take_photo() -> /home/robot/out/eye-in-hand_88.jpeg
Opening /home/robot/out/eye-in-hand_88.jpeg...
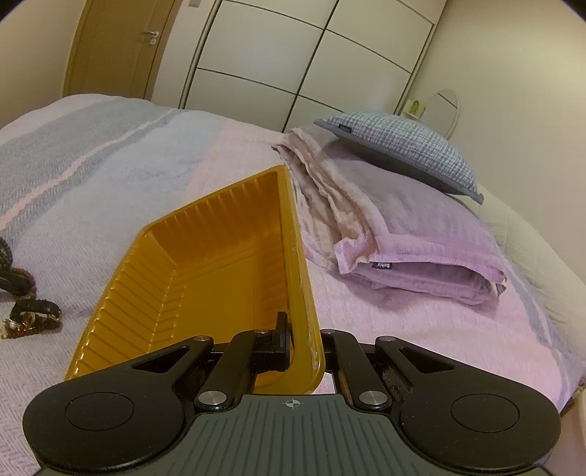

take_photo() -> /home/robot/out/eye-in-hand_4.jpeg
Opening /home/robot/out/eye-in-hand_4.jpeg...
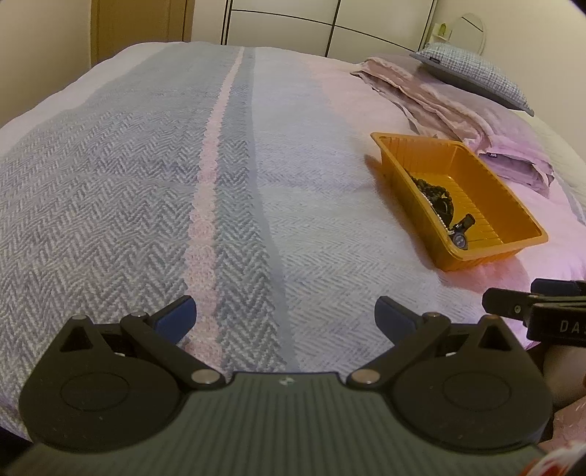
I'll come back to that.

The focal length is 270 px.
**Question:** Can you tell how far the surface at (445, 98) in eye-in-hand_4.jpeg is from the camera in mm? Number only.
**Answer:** 583

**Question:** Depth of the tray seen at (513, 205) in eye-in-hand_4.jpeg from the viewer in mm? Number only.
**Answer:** 306

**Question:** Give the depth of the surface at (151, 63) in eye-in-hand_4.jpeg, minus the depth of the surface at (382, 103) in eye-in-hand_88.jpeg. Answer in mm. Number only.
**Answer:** -1313

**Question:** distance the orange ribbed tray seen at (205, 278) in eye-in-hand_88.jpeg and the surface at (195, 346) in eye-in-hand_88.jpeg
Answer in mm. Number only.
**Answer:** 192

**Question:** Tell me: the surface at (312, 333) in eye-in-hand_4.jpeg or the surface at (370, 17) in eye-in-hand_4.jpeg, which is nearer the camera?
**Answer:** surface at (312, 333) in eye-in-hand_4.jpeg

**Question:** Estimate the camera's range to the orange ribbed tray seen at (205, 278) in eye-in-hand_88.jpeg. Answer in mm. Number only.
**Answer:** 264

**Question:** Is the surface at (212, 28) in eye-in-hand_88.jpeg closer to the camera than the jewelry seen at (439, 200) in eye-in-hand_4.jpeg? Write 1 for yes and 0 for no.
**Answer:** 0

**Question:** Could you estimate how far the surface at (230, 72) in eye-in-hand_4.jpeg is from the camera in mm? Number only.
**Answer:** 670

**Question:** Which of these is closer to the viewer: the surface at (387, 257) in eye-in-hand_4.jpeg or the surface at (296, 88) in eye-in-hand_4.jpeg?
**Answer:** surface at (387, 257) in eye-in-hand_4.jpeg

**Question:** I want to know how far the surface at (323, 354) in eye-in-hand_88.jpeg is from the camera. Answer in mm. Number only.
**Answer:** 93

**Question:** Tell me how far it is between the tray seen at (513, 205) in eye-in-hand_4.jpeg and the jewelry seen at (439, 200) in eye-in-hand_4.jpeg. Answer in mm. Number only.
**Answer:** 133

